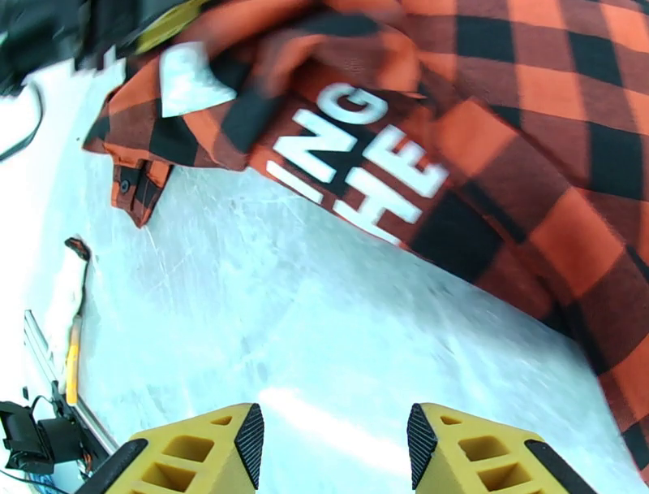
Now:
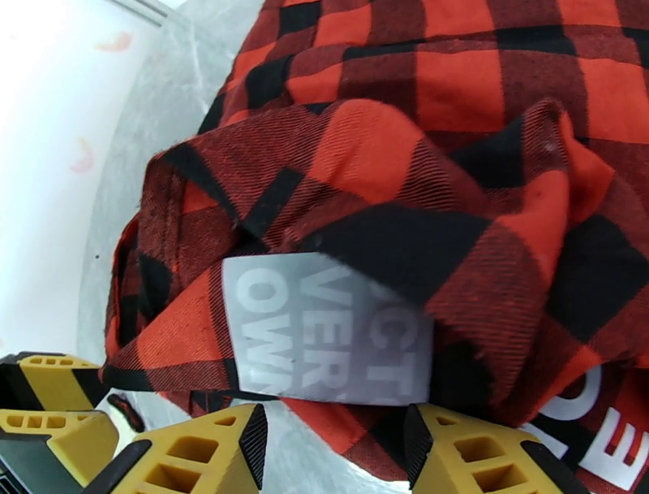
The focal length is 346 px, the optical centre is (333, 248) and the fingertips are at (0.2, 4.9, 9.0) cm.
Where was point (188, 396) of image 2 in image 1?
[133, 194]
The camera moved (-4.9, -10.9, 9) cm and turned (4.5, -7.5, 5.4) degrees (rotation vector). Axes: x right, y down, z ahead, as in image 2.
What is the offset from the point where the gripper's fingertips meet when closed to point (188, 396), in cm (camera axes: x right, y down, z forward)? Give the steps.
Same point in image 1: (133, 194)
Lens distortion: too large to triangulate
Depth by eye ≈ 19.5 cm
Right of the camera ≈ -9.5 cm
Down from the camera ≈ 9.7 cm
Offset = (right, down, depth) - fingertips = (-9.5, 9.7, 19.5) - (0.2, 4.9, 9.0) = (-9.7, 4.8, 10.5) cm
Would closing now pinch that exact spot? no
